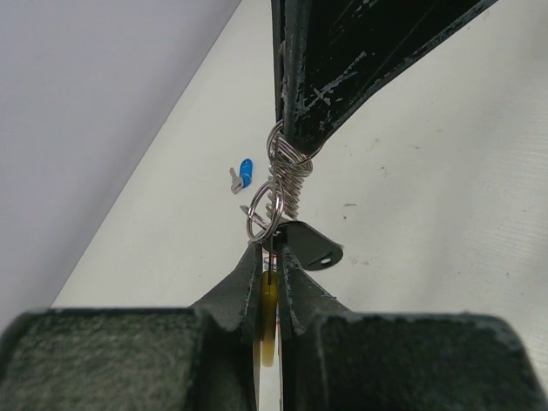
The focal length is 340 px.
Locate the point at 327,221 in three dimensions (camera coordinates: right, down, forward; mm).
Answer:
(62, 19, 398)

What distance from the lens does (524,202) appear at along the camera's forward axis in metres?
0.30

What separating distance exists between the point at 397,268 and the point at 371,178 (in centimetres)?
11.1

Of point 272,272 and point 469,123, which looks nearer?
point 272,272

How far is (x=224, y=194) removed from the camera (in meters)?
0.51

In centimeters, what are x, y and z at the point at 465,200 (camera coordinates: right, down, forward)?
(18.6, -0.5, 32.9)

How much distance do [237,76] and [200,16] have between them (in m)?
0.21

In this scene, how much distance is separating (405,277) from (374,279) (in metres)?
0.03

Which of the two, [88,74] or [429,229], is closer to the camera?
[429,229]

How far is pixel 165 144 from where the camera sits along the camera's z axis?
2.173ft

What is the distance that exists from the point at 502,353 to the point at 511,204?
337 millimetres

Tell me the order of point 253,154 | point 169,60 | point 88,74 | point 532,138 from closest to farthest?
1. point 532,138
2. point 253,154
3. point 88,74
4. point 169,60

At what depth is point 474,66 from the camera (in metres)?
0.39

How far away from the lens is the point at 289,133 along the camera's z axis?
0.368 ft

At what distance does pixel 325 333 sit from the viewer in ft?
0.11

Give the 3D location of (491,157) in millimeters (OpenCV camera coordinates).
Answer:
(215, -48, 335)

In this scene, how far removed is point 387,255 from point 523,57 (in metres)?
0.26

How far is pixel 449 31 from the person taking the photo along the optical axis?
0.309 feet

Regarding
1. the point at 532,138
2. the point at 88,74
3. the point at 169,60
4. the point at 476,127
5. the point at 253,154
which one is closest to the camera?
the point at 532,138

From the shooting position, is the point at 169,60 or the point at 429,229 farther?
the point at 169,60

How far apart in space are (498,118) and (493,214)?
4.31 inches

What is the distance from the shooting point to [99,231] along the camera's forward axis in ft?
2.10

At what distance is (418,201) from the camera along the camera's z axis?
1.156ft
